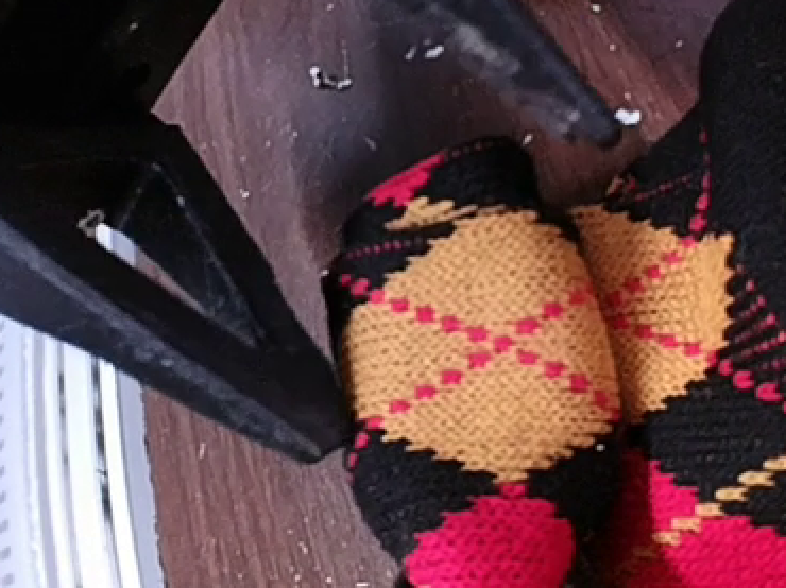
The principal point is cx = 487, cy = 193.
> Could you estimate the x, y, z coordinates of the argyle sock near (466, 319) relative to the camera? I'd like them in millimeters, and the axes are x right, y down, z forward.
(-3, 15, 87)
